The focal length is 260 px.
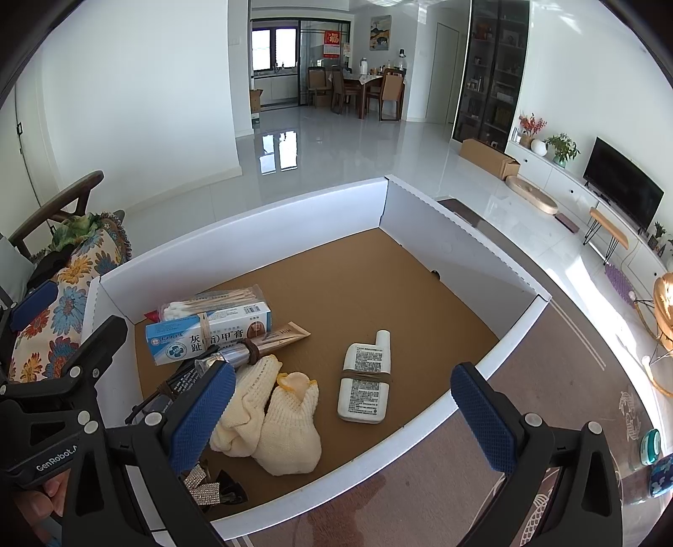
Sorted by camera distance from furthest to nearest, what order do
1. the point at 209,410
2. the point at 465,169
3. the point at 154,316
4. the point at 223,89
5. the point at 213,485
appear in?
the point at 465,169 > the point at 223,89 > the point at 154,316 > the point at 213,485 > the point at 209,410

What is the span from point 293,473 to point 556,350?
402 millimetres

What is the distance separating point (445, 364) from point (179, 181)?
2.016 m

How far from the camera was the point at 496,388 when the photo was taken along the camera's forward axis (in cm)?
26.2

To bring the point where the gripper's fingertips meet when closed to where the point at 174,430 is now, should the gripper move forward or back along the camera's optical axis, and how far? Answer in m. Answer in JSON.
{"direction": "back", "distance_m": 0.072}

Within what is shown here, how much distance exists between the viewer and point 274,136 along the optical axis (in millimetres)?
2581

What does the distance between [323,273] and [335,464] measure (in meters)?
0.254

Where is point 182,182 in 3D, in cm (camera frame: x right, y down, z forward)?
(-117.6, -79.0, 154.4)

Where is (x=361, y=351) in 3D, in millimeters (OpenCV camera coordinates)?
(21, 67, 271)

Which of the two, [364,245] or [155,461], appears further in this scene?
[364,245]

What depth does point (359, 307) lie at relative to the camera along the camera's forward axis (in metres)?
0.334

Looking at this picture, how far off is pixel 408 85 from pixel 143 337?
4.558 m

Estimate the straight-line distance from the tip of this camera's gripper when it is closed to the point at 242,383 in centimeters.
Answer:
12.9

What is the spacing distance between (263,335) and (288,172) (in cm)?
188.5

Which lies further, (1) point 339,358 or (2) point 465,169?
(2) point 465,169

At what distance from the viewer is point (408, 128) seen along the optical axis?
321.1 centimetres

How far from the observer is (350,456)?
212mm

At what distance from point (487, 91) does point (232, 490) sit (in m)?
3.562

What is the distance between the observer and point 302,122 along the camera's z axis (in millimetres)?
3110

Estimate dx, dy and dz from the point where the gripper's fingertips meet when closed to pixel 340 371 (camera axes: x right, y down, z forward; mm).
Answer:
(-2, 54, 145)

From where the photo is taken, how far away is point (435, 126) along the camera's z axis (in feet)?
11.576

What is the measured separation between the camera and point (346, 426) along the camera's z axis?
234 mm

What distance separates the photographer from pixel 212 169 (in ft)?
5.292

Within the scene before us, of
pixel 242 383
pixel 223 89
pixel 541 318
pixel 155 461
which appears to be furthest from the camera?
pixel 223 89

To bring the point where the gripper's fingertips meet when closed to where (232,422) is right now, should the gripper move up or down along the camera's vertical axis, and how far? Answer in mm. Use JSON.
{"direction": "down", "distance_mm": 71}

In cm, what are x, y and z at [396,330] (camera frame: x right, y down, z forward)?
(6.9, 5.1, 31.3)

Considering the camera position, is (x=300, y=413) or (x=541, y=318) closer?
(x=300, y=413)
